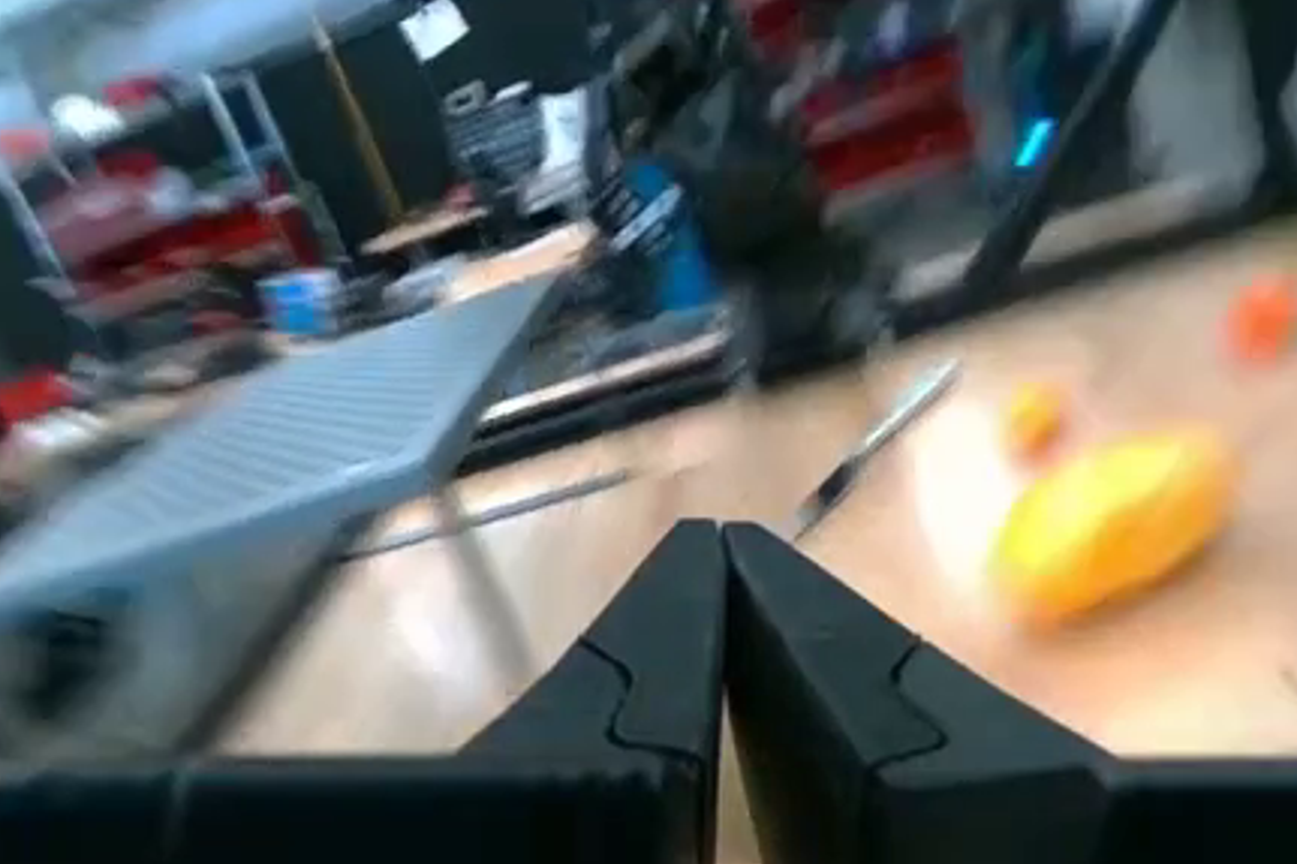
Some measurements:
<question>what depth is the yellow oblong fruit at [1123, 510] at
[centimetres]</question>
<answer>Around 37 cm.</answer>
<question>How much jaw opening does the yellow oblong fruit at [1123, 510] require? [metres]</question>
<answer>I'd say 0.05 m.</answer>
